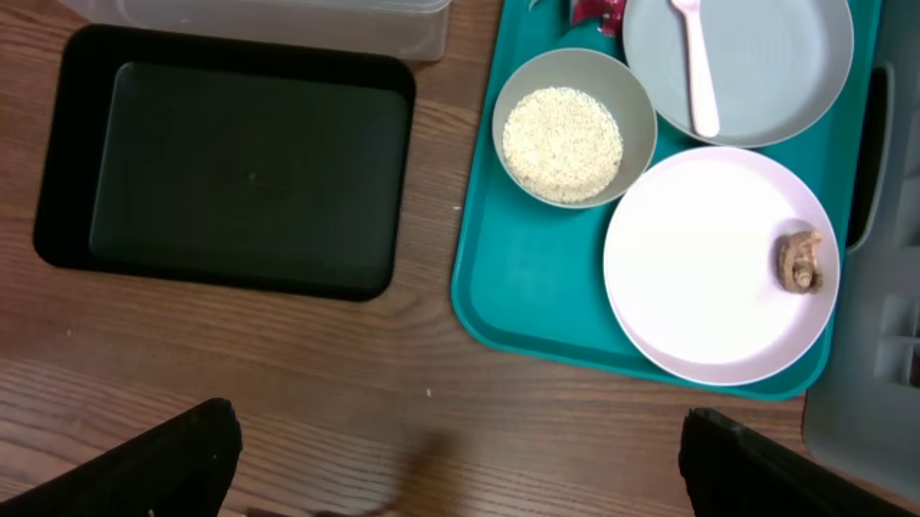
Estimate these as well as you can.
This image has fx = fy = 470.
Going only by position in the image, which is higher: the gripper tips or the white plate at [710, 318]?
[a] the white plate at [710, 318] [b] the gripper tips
[a] the white plate at [710, 318]

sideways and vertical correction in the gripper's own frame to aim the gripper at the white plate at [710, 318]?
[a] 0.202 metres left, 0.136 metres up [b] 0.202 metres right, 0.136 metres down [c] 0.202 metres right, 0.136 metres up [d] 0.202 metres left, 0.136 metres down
[b] 0.202 metres right, 0.136 metres down

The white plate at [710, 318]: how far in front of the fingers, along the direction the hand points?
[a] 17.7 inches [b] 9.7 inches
[b] 9.7 inches

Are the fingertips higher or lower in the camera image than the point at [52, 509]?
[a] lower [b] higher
[b] higher

